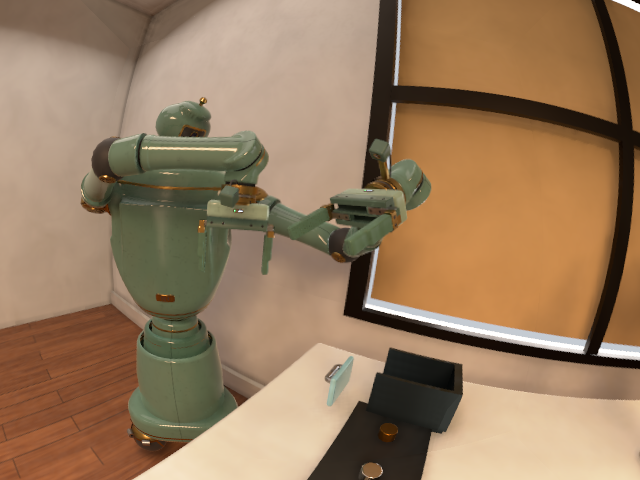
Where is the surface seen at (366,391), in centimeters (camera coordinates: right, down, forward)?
(9.0, 29.3, 48.7)

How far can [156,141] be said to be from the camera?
0.424 meters

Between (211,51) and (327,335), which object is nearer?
(327,335)

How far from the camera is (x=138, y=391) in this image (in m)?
0.885

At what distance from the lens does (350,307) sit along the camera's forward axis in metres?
1.024

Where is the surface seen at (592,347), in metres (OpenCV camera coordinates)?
(0.984, 0.388, 0.624)

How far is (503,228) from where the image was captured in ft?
2.802

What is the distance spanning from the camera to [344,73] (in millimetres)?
1029

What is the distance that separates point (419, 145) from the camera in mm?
963

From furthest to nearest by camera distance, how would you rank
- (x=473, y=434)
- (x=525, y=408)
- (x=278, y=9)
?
(x=278, y=9), (x=525, y=408), (x=473, y=434)

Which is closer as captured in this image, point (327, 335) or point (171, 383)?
point (171, 383)

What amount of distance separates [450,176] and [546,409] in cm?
79.9

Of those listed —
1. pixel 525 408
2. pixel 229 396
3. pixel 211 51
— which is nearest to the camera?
pixel 525 408

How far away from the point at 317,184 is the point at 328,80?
456 mm

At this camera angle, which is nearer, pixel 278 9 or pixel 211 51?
pixel 278 9

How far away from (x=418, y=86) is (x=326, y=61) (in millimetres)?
445

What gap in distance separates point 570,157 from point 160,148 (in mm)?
1231

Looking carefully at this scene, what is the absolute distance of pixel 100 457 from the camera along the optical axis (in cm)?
66.4

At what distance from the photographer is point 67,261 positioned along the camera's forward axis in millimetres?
1622

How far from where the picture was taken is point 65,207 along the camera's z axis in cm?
155.4

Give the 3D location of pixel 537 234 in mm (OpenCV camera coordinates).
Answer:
(773, -20, 797)

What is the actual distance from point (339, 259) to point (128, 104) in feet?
7.654

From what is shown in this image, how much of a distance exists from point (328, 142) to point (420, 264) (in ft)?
1.951
